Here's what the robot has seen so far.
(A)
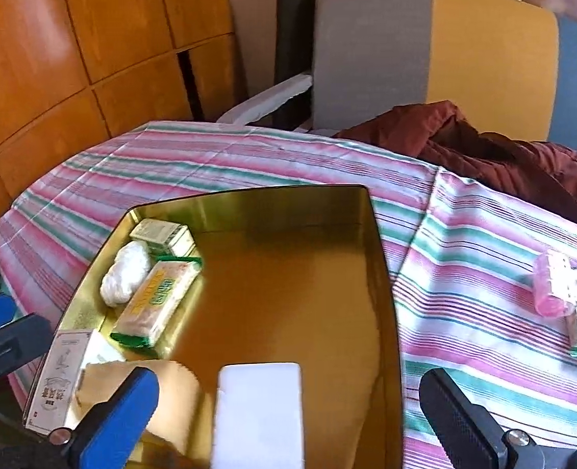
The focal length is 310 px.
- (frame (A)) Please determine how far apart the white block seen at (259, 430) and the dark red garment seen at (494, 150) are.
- about 0.56 m
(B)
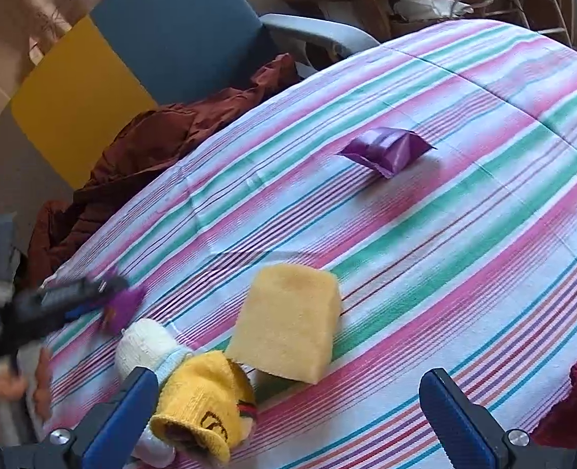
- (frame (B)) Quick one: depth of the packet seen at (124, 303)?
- about 0.28 m
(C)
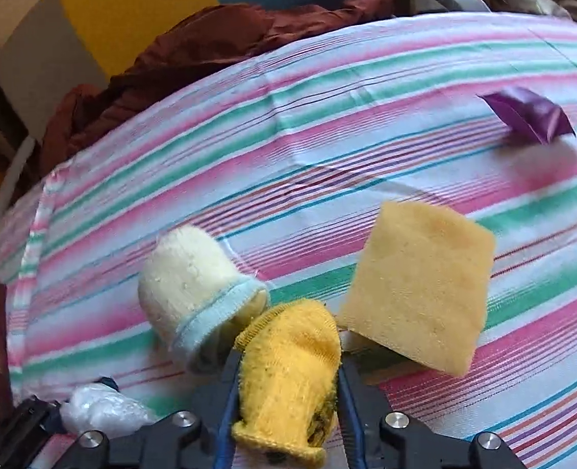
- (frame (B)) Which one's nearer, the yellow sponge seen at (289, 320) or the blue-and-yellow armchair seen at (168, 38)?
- the yellow sponge
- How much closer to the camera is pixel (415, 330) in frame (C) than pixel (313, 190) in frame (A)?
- 0.21 m
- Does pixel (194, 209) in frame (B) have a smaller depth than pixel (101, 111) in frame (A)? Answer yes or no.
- yes
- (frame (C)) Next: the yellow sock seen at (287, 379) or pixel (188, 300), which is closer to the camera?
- the yellow sock seen at (287, 379)
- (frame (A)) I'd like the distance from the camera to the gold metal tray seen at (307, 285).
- about 0.29 m
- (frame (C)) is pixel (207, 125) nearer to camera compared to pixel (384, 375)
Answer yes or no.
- no
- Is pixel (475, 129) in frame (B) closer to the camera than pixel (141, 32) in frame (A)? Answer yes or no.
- yes
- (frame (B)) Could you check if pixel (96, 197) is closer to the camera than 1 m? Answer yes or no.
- yes
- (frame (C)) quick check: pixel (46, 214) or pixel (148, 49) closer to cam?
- pixel (46, 214)
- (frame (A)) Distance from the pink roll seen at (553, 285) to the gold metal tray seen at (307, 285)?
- about 0.24 m
